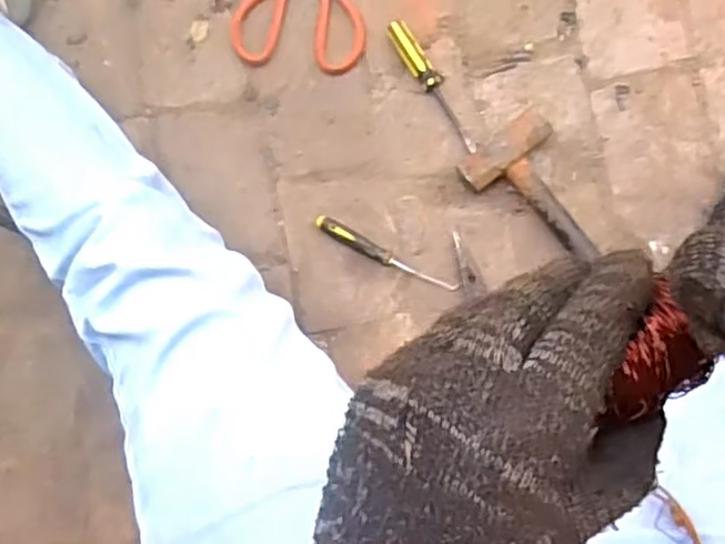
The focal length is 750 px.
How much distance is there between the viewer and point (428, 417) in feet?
0.687

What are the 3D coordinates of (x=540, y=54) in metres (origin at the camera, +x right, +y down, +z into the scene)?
(0.195, -0.236, 0.821)

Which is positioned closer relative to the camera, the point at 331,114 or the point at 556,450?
the point at 556,450

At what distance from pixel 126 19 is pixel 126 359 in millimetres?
471

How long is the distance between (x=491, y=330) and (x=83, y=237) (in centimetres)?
41.1

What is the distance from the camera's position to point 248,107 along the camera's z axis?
2.736 ft

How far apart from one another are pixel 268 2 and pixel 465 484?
741 mm

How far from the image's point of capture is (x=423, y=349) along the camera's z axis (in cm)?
23.6

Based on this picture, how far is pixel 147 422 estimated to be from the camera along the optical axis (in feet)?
1.633

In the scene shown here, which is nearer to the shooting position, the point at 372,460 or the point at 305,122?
the point at 372,460

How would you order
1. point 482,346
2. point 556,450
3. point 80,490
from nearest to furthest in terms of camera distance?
point 556,450 < point 482,346 < point 80,490

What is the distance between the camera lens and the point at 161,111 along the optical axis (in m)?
0.835

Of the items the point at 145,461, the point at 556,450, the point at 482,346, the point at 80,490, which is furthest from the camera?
the point at 80,490

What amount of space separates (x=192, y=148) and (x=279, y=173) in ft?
0.323

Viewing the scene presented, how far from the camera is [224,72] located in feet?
2.755

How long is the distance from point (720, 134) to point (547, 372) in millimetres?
675

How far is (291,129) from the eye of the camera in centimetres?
82.4

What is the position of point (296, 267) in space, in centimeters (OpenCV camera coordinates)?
(-6.8, -0.4, 78.9)

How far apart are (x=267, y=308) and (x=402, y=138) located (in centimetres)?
33.7

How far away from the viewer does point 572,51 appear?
0.815 metres

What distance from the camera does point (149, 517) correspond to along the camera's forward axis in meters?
0.491

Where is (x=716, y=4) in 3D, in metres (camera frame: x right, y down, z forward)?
(0.390, -0.292, 0.821)
